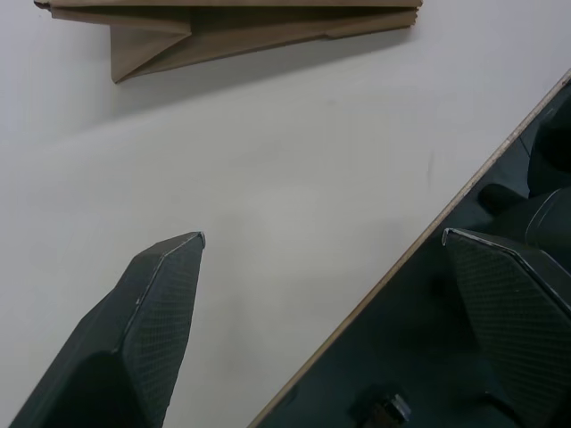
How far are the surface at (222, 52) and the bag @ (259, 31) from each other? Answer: 22 mm
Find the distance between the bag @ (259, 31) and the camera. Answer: 183 mm
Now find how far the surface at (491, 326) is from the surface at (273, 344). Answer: 64 mm
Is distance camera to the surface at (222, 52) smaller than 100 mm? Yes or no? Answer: no
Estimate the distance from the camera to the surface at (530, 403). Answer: 65 mm
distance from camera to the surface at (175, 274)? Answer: 77 mm
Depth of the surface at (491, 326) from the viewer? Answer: 78 mm
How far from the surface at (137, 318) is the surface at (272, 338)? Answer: 63 mm
